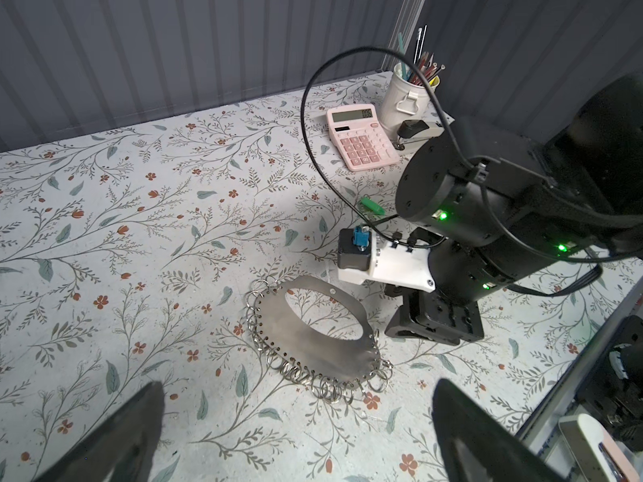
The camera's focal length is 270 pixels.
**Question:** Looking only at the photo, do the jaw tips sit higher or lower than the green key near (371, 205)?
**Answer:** lower

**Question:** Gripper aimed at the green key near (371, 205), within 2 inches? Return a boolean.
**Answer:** false

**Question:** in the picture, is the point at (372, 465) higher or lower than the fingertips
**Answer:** lower

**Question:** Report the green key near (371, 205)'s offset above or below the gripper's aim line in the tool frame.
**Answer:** 2.9 inches down

